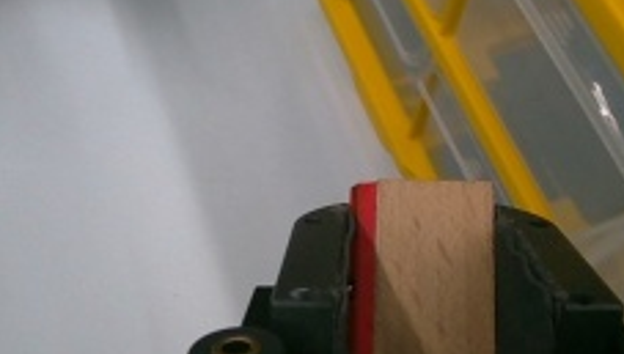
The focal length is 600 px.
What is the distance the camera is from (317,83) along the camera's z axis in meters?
0.41

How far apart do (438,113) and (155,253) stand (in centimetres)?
18.4

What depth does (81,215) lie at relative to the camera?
36.6 cm

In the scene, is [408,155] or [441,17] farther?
[408,155]

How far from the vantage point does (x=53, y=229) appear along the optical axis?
362 millimetres

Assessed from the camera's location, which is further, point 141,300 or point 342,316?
point 141,300

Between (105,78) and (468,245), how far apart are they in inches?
14.52

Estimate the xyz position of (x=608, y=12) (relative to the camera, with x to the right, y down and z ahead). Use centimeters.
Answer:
(8.3, -4.6, 16.3)

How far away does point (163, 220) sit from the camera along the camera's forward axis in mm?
364

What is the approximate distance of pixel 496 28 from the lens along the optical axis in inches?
9.25

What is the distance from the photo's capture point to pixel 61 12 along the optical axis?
429 mm

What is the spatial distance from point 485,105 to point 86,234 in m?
0.24

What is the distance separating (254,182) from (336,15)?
125mm

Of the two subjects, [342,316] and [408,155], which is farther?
[408,155]

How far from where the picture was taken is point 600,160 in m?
0.20

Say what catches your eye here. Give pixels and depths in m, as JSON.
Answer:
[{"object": "red-faced pale wooden block", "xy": [424, 284], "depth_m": 0.080}]

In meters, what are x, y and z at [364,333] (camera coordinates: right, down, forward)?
(0.007, 0.021, 0.080)

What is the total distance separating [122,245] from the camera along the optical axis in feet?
1.18
